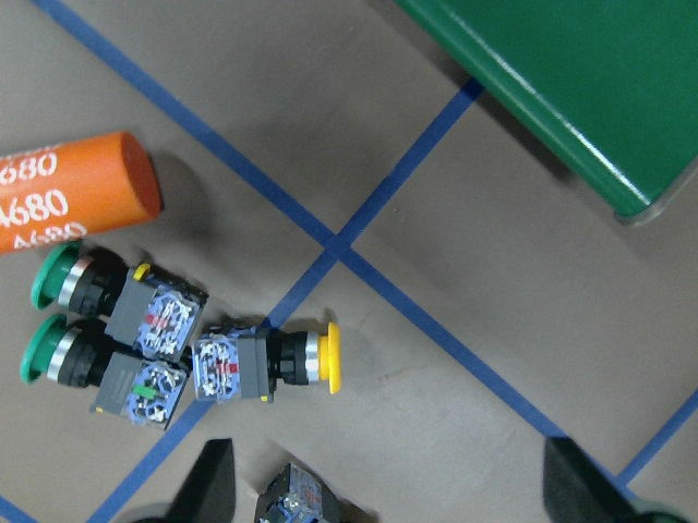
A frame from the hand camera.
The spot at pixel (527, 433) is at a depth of 31.3 centimetres.
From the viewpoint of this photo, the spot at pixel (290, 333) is 27.6 centimetres away.
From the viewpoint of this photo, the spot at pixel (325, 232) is 28.5 centimetres away.
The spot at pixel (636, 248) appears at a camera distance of 30.4 centimetres.
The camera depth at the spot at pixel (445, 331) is 29.9 centimetres.
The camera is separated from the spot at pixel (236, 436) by 29.6 centimetres.
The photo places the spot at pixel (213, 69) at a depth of 26.9 centimetres.
